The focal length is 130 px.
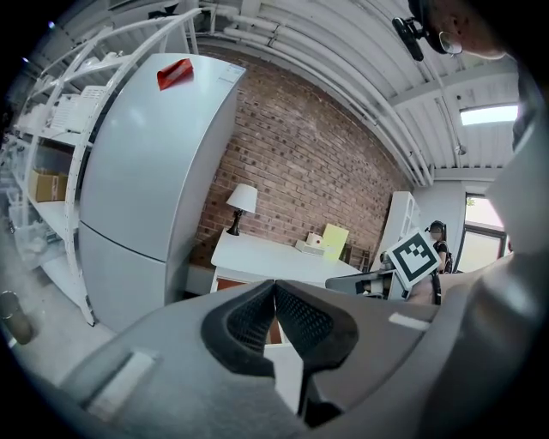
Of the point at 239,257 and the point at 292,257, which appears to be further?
the point at 292,257

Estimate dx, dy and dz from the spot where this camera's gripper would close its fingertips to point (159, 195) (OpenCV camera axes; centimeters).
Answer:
(-38.9, -12.8, 23.4)

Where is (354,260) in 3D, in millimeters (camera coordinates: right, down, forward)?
(1072, 560, 1526)

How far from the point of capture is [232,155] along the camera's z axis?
943 millimetres

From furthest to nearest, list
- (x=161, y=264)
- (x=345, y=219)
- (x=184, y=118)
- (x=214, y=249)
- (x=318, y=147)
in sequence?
1. (x=345, y=219)
2. (x=318, y=147)
3. (x=214, y=249)
4. (x=161, y=264)
5. (x=184, y=118)

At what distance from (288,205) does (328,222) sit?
0.501 metres

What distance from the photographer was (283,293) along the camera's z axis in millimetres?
92

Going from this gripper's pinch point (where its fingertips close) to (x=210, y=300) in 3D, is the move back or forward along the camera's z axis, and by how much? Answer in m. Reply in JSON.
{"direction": "back", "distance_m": 0.042}

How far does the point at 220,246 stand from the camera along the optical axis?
0.595m

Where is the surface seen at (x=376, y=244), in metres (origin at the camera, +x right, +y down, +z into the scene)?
(1.548, 0.403, 1.658)

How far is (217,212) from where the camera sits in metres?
0.969

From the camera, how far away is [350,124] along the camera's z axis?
1.262 m

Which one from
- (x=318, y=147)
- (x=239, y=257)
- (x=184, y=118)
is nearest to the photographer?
(x=184, y=118)

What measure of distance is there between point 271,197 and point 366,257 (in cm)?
152.3

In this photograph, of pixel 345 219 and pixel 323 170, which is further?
pixel 345 219

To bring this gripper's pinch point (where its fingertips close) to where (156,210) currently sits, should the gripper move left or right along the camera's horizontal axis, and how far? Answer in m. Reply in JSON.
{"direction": "left", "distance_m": 0.402}

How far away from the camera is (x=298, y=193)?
115.3 centimetres

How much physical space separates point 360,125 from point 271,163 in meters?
1.431

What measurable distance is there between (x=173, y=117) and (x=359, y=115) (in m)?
2.030

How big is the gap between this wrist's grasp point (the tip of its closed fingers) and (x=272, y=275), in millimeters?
441

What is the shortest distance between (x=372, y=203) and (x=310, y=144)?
117.5 cm

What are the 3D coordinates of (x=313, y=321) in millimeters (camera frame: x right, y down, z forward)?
(23, 62, 63)

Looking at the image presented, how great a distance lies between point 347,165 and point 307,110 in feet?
2.421

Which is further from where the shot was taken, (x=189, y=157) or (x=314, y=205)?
(x=314, y=205)

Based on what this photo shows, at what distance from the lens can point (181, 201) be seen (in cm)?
39.9

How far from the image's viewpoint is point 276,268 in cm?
59.6

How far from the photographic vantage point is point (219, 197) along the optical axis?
958mm
